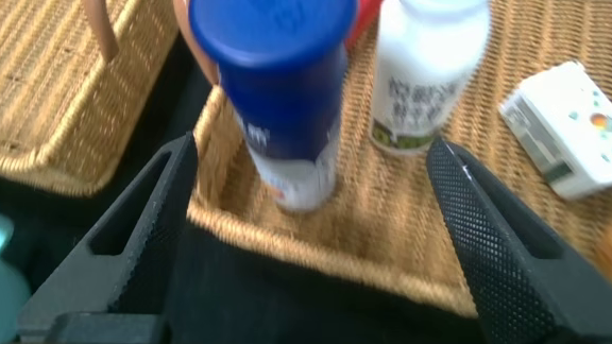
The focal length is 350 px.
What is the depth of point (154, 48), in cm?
29.3
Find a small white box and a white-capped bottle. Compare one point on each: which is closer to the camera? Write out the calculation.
Small white box: at (568, 130), depth ≈ 21.9 cm
White-capped bottle: at (426, 67), depth ≈ 16.3 cm
Depths: 16.3 < 21.9
Closer: white-capped bottle
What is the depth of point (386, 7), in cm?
16.5
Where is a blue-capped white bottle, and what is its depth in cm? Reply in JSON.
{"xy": [266, 67], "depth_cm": 9.6}
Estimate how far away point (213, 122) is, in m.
0.219
